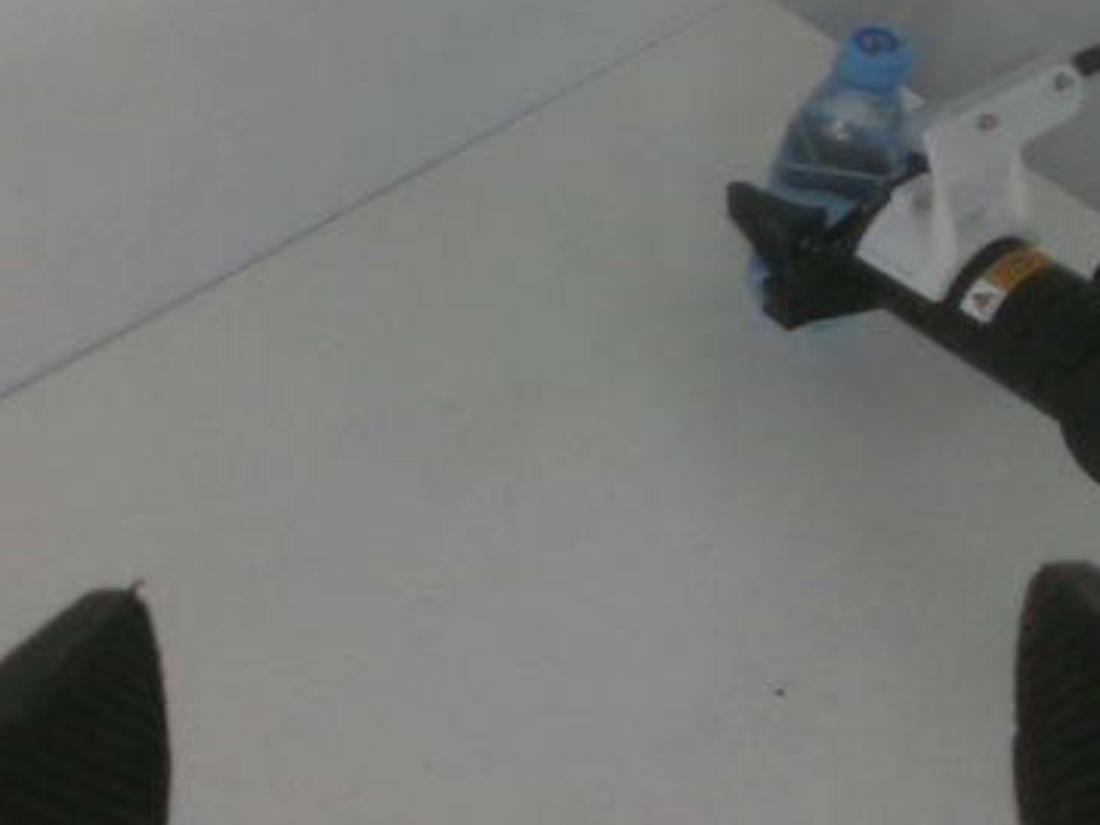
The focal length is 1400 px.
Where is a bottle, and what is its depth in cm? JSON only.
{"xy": [838, 162], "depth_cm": 65.8}
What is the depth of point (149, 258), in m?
0.679
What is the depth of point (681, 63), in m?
0.881
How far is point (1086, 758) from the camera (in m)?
0.104
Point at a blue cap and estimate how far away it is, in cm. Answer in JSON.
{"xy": [872, 54], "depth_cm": 63.6}
